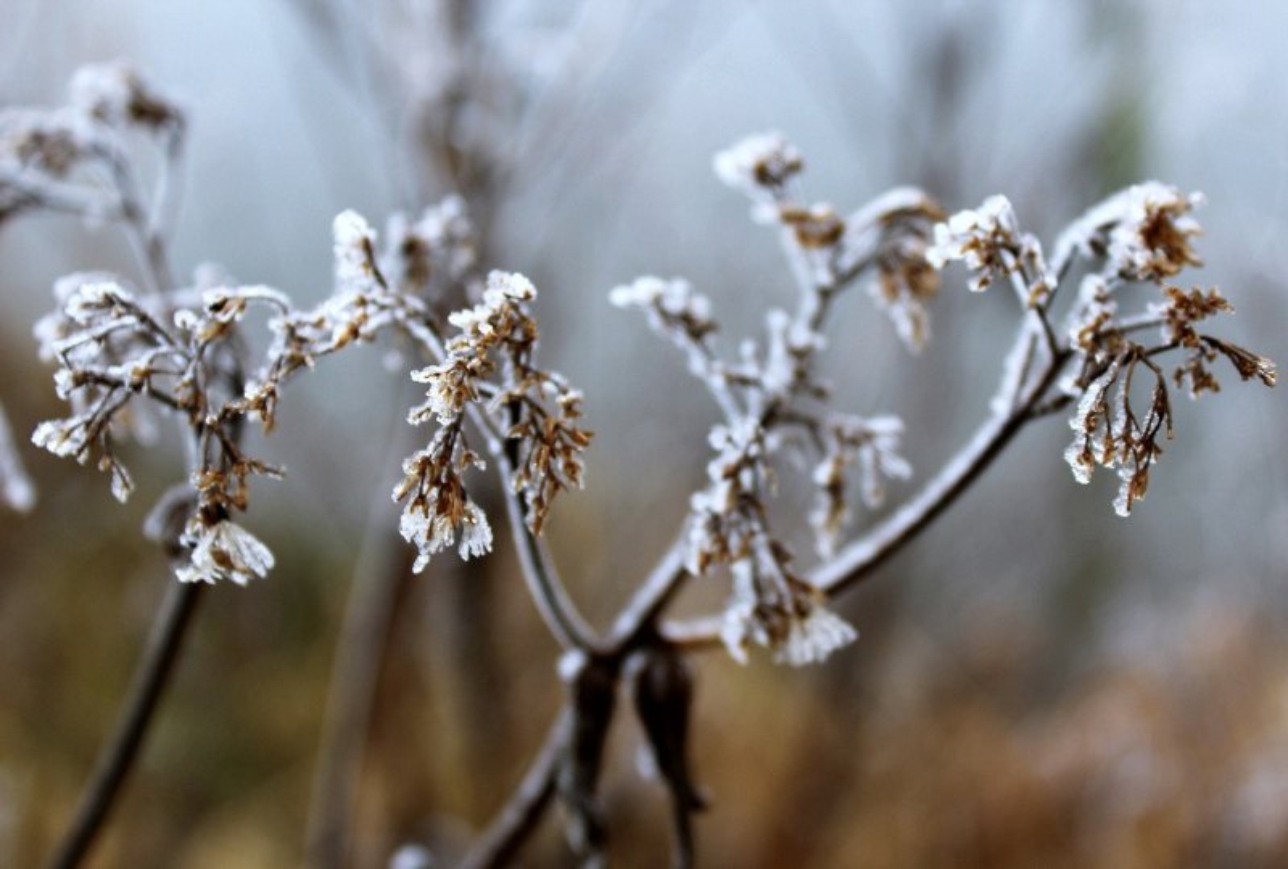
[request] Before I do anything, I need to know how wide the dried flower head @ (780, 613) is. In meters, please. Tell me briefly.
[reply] 0.010m or so.
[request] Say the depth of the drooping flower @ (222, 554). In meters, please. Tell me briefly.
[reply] 0.158m from the camera.
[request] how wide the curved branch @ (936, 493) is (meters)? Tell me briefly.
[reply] Around 0.003m across.
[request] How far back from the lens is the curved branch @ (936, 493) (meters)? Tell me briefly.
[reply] That's 0.177m.
